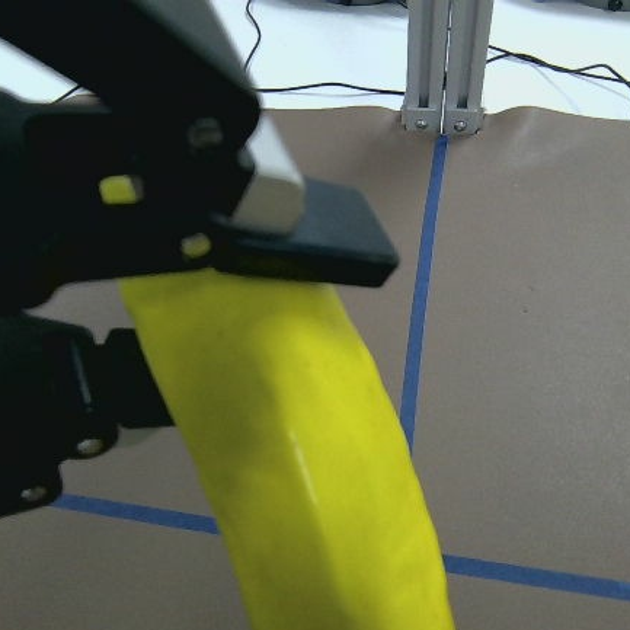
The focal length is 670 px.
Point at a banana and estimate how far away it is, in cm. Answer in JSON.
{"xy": [261, 363], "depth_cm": 12.0}
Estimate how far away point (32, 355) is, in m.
0.139
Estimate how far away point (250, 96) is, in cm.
10.2
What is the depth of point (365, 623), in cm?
11.7
